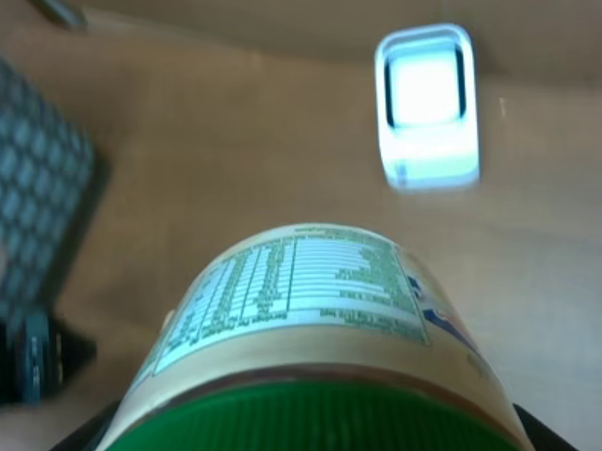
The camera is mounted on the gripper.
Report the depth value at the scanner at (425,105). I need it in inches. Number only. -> 17.4
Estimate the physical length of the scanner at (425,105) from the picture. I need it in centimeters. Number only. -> 15.2
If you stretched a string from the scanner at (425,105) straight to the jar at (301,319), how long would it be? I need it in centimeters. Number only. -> 40.5
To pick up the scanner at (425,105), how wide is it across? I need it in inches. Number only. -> 3.5
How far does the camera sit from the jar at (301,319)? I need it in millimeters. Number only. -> 74
